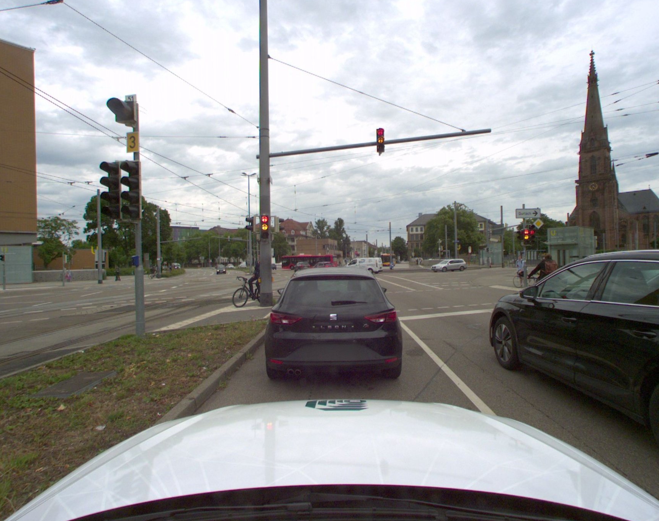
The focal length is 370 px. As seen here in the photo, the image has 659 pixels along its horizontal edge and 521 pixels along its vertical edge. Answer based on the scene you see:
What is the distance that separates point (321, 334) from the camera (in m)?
4.28

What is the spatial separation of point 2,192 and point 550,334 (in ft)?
258

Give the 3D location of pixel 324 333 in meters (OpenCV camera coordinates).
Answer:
(-0.06, 0.83, 4.28)

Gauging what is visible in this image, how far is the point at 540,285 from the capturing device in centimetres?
469

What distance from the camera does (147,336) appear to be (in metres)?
7.54

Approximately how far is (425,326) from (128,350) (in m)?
6.16

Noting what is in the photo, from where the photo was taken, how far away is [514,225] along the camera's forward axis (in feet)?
164

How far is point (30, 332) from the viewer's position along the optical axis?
366 inches

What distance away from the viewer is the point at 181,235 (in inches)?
2250

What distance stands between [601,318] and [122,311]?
14154 mm

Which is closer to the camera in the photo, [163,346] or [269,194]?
[163,346]

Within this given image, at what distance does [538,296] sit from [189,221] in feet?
105

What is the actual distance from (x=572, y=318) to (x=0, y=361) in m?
8.71

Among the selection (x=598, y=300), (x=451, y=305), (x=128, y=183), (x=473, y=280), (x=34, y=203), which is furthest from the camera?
(x=34, y=203)

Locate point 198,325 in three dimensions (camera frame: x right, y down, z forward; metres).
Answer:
(-3.22, 1.59, 9.16)

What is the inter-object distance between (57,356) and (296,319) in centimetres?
507

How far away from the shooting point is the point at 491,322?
5.67 meters

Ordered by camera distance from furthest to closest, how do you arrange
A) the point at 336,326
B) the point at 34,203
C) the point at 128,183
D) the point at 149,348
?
the point at 34,203, the point at 128,183, the point at 149,348, the point at 336,326

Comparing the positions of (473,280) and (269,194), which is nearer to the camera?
(269,194)

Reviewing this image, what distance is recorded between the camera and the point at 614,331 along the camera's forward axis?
3232mm

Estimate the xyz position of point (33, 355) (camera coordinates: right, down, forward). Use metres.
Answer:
(-5.42, 1.72, 6.84)

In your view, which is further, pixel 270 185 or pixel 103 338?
pixel 270 185

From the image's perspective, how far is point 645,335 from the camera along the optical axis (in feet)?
9.21
